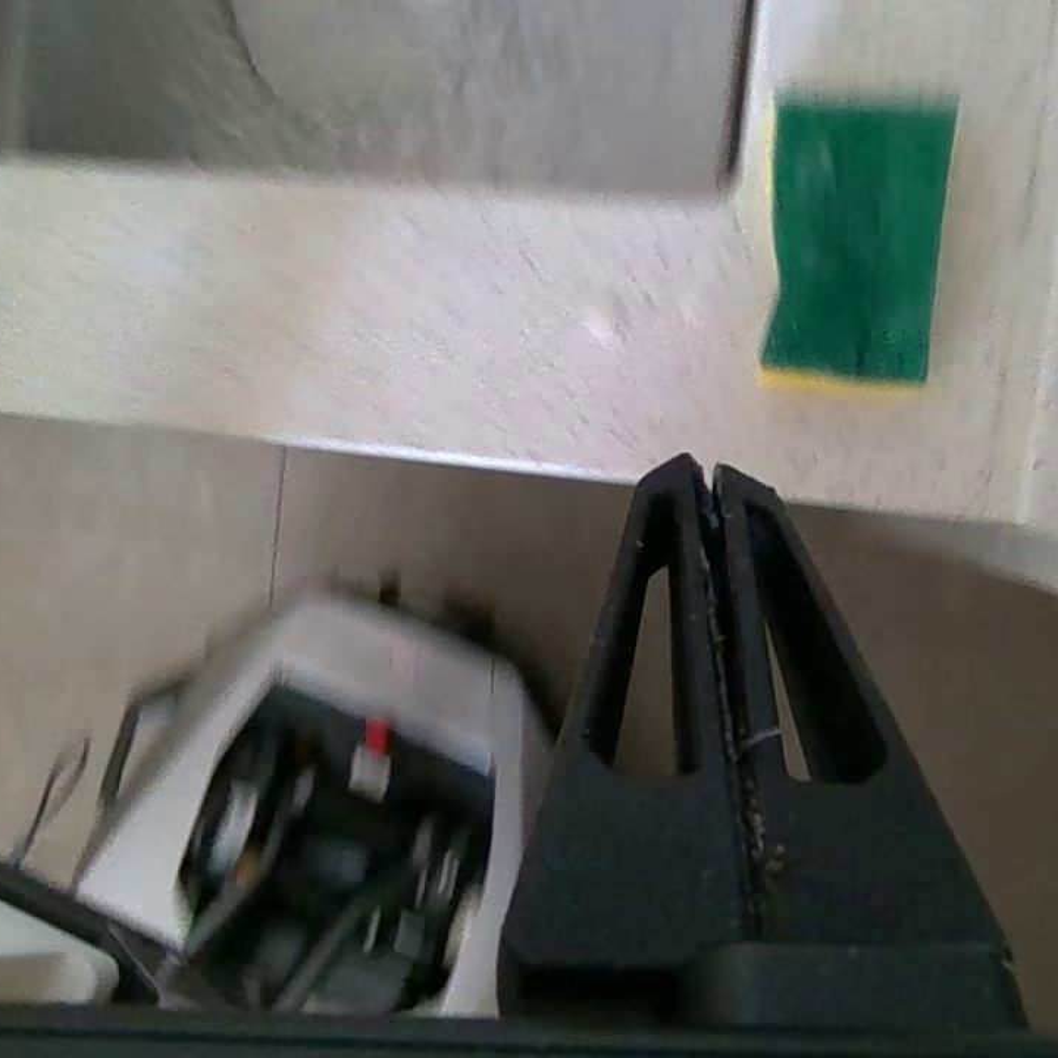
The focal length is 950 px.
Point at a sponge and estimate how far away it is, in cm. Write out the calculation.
Pixel: (864, 152)
Edges: (847, 379), (867, 102)
Apparent size = sqrt((867 - 847)^2 + (379 - 102)^2) = 278 px
Real size ≈ 9.8 cm
Depth = focal length * real size / apparent size = 950 * 9.8 / 278 = 33.5 cm
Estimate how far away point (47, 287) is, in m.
0.38
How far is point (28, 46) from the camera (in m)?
0.65
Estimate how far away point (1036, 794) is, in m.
1.38
